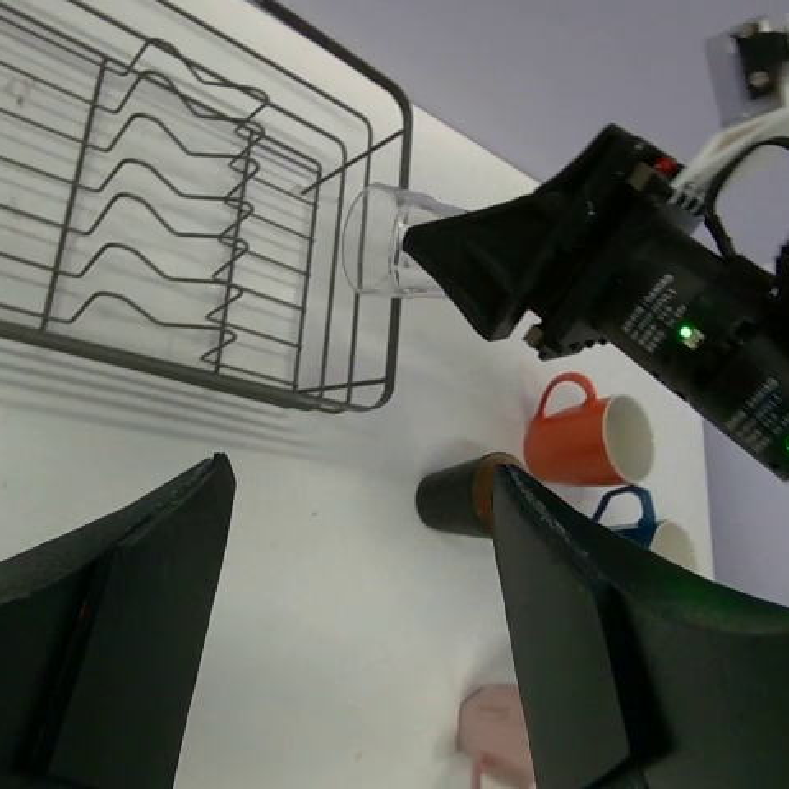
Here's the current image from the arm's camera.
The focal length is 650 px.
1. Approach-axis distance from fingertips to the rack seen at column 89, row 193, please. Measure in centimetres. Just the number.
29.4
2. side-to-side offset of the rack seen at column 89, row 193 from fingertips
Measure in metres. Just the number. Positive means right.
-0.196
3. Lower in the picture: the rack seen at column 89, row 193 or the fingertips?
the fingertips
